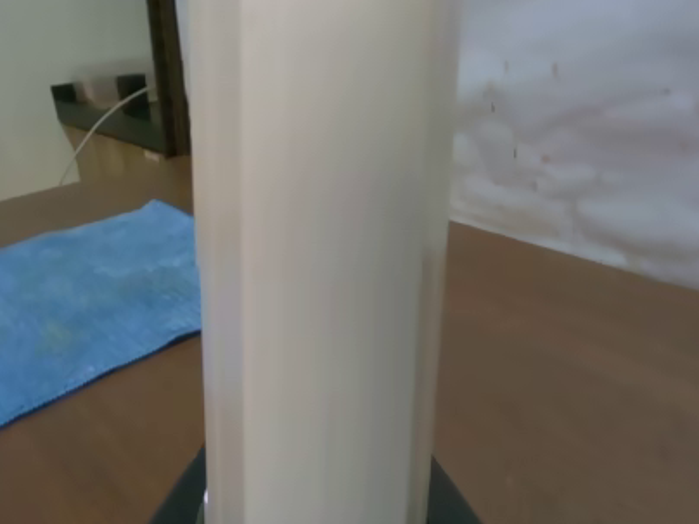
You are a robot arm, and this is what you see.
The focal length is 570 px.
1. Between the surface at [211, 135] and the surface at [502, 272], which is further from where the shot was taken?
the surface at [502, 272]
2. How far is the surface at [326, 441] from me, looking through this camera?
6.3 cm
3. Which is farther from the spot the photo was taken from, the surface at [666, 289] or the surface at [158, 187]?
the surface at [158, 187]
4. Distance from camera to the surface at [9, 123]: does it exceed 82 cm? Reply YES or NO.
YES
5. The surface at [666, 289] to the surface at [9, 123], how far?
161.1 cm
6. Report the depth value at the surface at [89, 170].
142.3 cm
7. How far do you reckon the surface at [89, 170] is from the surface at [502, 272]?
125.8 cm
